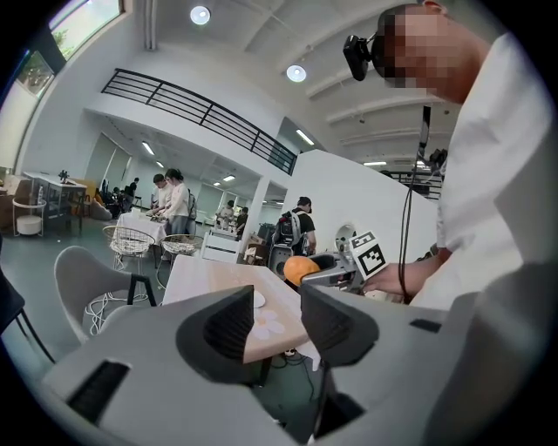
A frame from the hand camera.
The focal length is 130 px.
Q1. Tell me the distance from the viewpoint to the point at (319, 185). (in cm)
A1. Approximately 329.6 cm.

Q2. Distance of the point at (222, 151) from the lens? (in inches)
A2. Roughly 115.2 in.

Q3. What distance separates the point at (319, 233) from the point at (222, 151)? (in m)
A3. That's roughly 3.122 m.

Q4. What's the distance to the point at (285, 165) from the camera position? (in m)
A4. That's 4.350 m.

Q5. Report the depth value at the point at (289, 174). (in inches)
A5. It's about 173.8 in away.

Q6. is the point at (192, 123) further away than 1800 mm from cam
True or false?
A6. true

